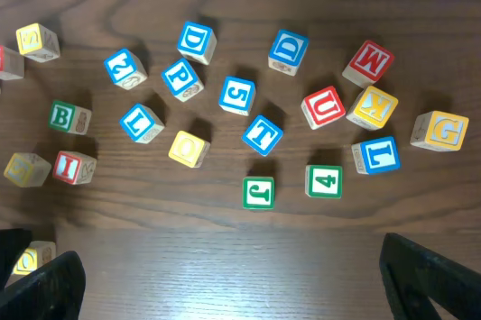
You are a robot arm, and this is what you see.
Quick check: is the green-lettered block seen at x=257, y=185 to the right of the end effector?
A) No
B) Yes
B
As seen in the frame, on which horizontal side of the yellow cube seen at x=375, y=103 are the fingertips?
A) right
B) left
B
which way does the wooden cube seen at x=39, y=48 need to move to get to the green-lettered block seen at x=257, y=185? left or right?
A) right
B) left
A
